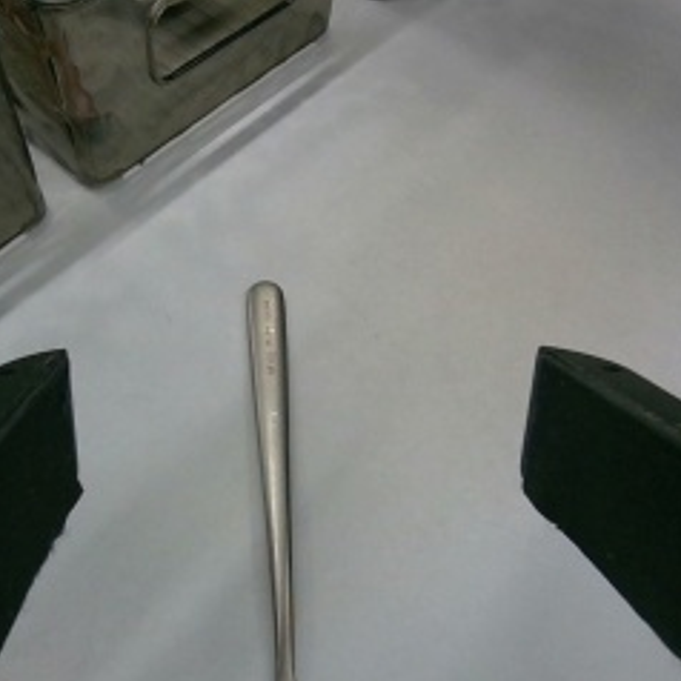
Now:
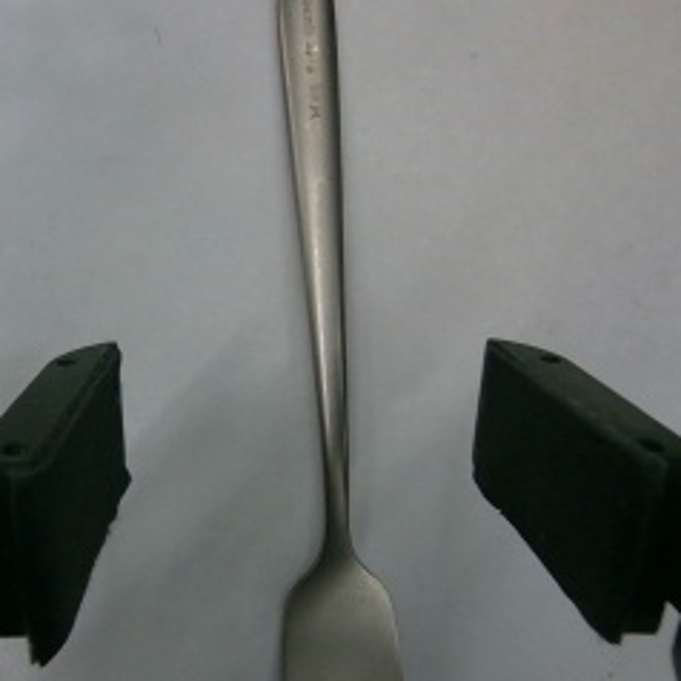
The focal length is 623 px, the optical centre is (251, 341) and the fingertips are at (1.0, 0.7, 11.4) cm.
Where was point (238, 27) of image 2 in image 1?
[222, 315]
